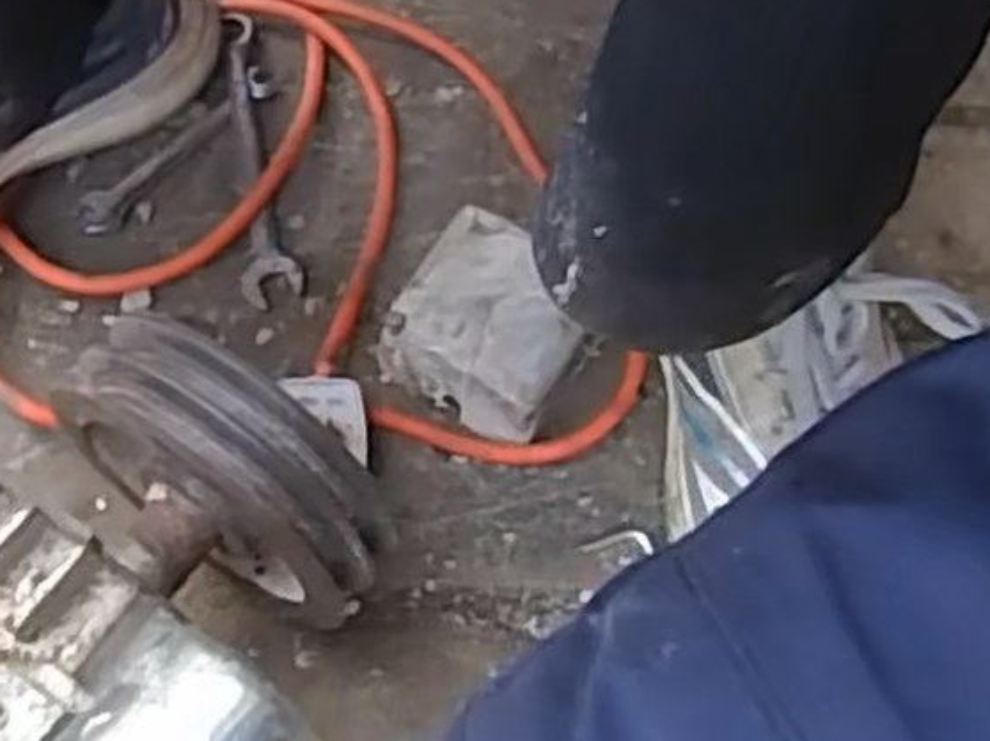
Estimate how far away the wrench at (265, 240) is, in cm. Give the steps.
Edges: (231, 18), (289, 300)
Actual size across the line of sight ~ 12.9 cm
Size in the image = sqrt((289 - 231)**2 + (300 - 18)**2) = 288 px
Focal length ~ 1250 px
Depth = focal length * actual size / size in the image = 1250 * 12.9 / 288 = 56.0 cm
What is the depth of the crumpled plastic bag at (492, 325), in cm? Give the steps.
Edges: (529, 232), (435, 405)
Actual size across the line of sight ~ 8.1 cm
Size in the image = sqrt((529 - 435)**2 + (405 - 232)**2) = 197 px
Depth = focal length * actual size / size in the image = 1250 * 8.1 / 197 = 51.4 cm
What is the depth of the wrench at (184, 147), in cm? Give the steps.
Edges: (255, 65), (88, 237)
Actual size across the line of sight ~ 10.8 cm
Size in the image = sqrt((255 - 88)**2 + (237 - 65)**2) = 240 px
Depth = focal length * actual size / size in the image = 1250 * 10.8 / 240 = 56.2 cm
